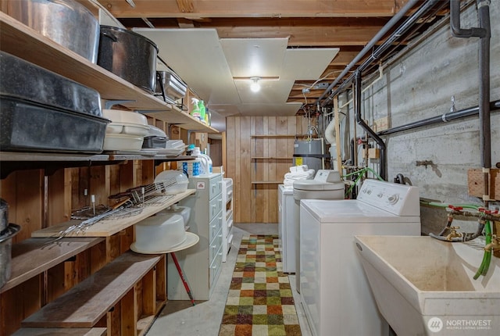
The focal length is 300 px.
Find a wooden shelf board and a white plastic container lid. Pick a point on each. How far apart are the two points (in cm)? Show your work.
Wooden shelf board: at (111, 223), depth ≈ 177.7 cm
White plastic container lid: at (124, 116), depth ≈ 174.4 cm
Gap in the image plane ≈ 63.5 cm
Depth gap = 177.7 - 174.4 = 3.3 cm
Straight-line distance = sqrt(gap in the image plane^2 + depth gap^2) = sqrt(63.5^2 + 3.3^2) = 63.6 cm
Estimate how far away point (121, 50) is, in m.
1.753
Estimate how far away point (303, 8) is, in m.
2.286
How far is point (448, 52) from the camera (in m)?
2.172
